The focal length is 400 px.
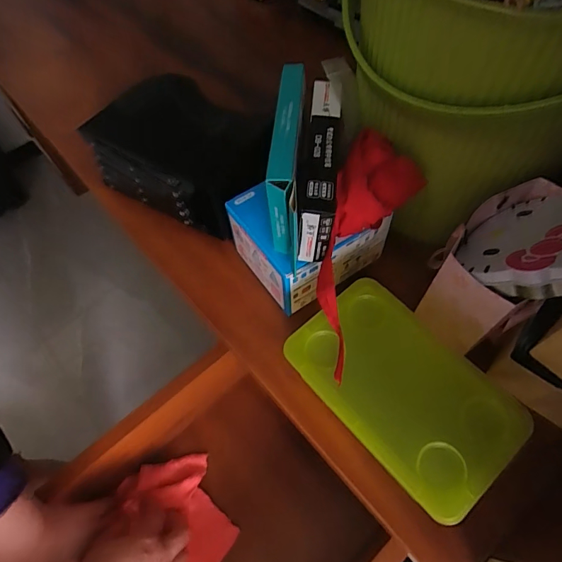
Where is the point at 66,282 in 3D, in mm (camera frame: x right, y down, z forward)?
(-941, 8, 1764)

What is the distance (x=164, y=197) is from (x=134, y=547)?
0.359m

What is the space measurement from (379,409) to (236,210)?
219mm

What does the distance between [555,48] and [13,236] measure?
5.990 ft

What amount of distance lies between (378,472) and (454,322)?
147mm

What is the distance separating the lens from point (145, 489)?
48.7 cm

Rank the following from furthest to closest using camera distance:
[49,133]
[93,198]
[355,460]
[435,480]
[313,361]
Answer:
[93,198]
[49,133]
[355,460]
[313,361]
[435,480]

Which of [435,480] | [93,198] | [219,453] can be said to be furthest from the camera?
[93,198]

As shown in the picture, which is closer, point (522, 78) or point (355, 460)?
point (522, 78)

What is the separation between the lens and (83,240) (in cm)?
167.6

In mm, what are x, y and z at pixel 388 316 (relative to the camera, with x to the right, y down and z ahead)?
(89, 30, 332)

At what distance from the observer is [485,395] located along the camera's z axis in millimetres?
295

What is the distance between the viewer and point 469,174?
36.5cm

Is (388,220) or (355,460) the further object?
(388,220)

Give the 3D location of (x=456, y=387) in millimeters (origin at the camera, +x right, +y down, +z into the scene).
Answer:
(131, 79, 299)

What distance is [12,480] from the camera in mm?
318

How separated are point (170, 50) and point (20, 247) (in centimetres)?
120.8

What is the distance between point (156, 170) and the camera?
44.0cm

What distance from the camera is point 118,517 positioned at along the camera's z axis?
1.516 ft

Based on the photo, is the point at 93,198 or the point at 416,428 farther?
the point at 93,198

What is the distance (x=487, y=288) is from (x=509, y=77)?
0.486 feet

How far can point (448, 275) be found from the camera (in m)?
0.330

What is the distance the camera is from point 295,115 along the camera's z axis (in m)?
0.331
